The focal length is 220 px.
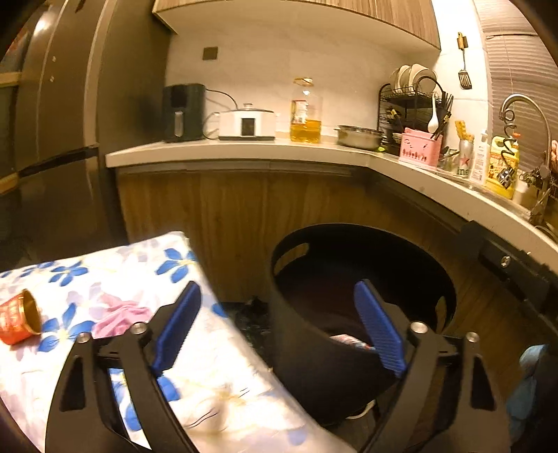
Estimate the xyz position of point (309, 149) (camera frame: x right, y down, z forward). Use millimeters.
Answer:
(101, -254, 659)

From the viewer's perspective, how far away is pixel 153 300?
247 millimetres

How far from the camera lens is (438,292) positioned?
206mm

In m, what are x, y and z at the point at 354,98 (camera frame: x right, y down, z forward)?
(0.463, -0.784, 1.072)

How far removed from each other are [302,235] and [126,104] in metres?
0.943

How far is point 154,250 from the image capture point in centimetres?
35.7

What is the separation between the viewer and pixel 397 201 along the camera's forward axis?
1.824ft

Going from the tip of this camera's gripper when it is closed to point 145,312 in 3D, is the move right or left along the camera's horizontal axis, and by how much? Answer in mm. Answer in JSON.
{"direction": "left", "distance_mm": 155}

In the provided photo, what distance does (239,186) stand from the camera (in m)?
0.717

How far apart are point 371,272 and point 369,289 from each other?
0.247 m

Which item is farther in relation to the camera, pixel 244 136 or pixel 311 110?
pixel 311 110

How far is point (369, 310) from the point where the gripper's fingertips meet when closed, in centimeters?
5.9

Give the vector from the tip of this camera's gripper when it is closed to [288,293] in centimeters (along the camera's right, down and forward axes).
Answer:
(1.6, 5.9, 16.9)

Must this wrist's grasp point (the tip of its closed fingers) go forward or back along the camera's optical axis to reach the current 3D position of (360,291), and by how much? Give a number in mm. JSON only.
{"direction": "back", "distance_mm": 24}

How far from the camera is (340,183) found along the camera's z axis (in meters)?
0.736

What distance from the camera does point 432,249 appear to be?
401 millimetres

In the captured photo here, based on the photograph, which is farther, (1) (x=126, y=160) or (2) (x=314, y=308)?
(1) (x=126, y=160)

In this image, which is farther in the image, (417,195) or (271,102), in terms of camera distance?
(271,102)

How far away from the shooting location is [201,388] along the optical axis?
0.150 meters

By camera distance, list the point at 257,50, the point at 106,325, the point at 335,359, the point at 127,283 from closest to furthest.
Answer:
1. the point at 335,359
2. the point at 106,325
3. the point at 127,283
4. the point at 257,50

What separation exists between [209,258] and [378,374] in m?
0.784

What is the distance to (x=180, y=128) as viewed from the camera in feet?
2.756

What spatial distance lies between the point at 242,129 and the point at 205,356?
0.851m

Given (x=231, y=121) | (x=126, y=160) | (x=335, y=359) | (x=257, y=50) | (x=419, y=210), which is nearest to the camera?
(x=335, y=359)

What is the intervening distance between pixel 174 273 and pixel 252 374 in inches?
7.93

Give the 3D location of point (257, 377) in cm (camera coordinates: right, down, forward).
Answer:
(-2.0, 14.9, 17.9)

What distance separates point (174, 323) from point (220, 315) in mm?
192
